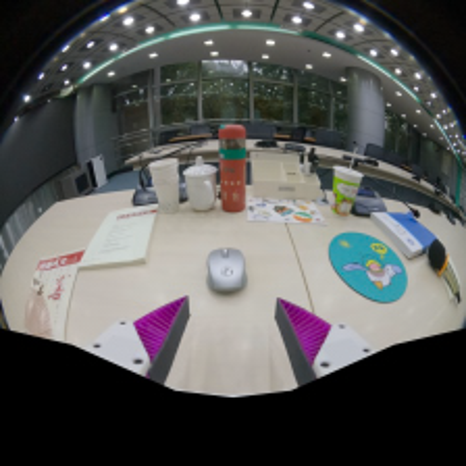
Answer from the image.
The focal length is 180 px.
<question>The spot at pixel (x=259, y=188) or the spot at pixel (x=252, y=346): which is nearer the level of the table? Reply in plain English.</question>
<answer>The spot at pixel (x=252, y=346) is lower.</answer>
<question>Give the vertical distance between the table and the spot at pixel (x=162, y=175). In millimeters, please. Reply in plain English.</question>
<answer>Its height is 114 mm.</answer>
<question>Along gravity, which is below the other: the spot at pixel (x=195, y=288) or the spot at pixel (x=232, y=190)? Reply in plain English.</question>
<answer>The spot at pixel (x=195, y=288) is lower.</answer>
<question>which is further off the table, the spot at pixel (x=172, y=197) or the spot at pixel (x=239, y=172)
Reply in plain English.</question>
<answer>It's the spot at pixel (x=239, y=172).</answer>
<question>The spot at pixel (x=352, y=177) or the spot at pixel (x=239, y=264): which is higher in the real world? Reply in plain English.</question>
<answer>The spot at pixel (x=352, y=177) is higher.</answer>
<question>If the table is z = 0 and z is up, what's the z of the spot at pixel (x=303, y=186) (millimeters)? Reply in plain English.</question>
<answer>It's 44 mm up.</answer>
